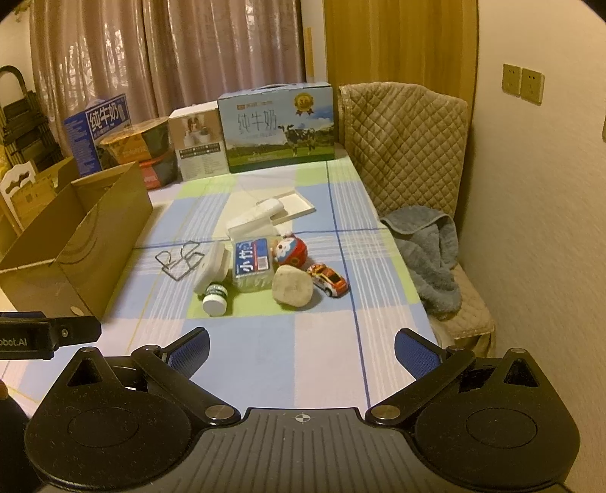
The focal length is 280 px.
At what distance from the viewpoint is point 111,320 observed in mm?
355

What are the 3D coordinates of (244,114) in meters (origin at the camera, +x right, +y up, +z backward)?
(-0.137, 0.348, -0.597)

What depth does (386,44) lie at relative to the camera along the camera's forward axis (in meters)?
0.611

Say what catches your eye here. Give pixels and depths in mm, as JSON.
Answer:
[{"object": "quilted chair", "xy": [409, 151], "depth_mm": 771}, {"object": "stone", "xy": [292, 290], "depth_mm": 346}, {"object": "grey towel", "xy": [428, 250], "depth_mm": 775}]

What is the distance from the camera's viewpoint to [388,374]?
277 mm

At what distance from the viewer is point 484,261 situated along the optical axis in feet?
2.693

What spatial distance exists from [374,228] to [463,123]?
577mm

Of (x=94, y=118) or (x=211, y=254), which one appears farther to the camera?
(x=94, y=118)

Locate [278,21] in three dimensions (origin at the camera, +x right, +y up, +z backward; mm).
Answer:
(-129, 1317, -1139)

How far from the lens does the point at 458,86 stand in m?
0.680

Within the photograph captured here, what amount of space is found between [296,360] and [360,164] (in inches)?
25.46

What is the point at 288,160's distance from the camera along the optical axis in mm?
694

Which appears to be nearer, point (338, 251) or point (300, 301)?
point (300, 301)

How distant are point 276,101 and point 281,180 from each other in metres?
0.195

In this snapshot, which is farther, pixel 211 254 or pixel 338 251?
pixel 338 251

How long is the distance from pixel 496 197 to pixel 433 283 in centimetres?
35.5

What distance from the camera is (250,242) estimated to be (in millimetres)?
427

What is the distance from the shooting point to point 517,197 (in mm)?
619
